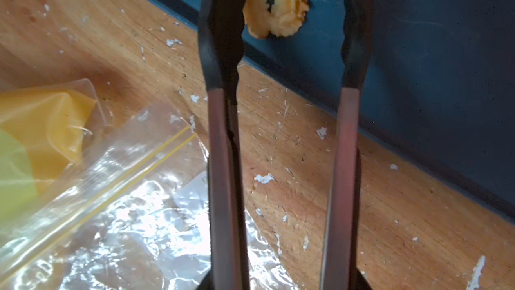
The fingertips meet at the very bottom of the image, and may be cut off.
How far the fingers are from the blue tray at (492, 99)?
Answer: ~16.0 cm.
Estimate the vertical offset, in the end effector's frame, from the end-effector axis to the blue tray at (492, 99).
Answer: Up 3.2 cm.
